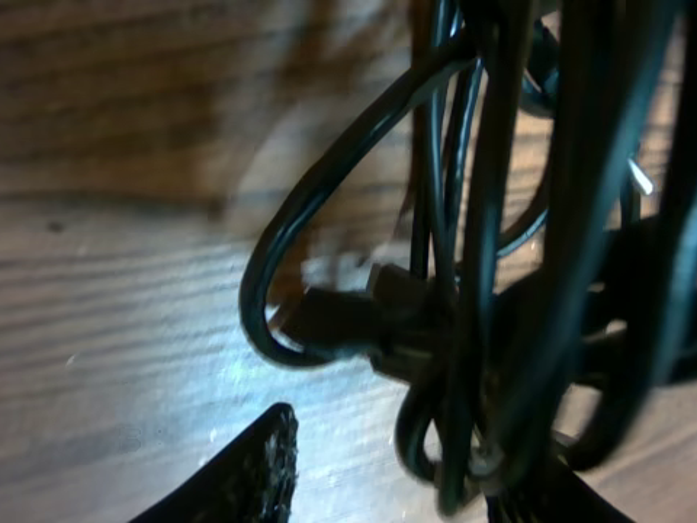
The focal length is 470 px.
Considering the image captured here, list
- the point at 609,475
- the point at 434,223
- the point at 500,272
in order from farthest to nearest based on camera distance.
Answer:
the point at 609,475 → the point at 500,272 → the point at 434,223

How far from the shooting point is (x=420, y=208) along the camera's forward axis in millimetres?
125

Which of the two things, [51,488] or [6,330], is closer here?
[6,330]

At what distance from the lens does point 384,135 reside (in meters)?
0.112

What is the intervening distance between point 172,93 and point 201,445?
100mm

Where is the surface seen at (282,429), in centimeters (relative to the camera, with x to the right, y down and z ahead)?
(-1.2, 3.0, 8.5)

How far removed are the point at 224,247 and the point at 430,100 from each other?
61 mm

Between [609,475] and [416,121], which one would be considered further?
[609,475]

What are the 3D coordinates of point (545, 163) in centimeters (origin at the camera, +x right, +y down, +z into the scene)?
(5.7, -2.8, 13.1)

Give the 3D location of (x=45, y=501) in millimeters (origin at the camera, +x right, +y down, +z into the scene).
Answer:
(-84, 67, 139)

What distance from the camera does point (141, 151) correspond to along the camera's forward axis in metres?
0.105

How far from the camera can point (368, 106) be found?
11.2cm

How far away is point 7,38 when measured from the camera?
0.301ft

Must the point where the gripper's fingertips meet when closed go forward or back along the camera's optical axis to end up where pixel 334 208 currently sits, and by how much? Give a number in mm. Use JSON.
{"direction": "forward", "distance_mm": 27}

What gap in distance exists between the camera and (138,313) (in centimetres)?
12.1

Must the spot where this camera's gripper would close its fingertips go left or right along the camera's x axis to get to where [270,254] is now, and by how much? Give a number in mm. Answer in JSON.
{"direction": "left", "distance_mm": 27}

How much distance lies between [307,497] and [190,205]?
0.112 metres

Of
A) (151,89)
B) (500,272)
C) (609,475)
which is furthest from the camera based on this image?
(609,475)

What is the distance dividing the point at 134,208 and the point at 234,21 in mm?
46

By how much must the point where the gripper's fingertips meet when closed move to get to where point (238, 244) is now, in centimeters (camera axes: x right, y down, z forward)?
(-3.5, -3.8, 2.5)

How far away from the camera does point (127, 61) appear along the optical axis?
0.097 metres

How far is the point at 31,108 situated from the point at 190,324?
0.191 ft

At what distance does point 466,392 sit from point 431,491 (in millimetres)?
134

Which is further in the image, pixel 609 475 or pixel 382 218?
pixel 609 475

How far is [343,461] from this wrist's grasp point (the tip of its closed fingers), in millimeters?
78

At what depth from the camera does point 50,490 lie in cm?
13.8

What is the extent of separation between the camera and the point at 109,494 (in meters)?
0.144
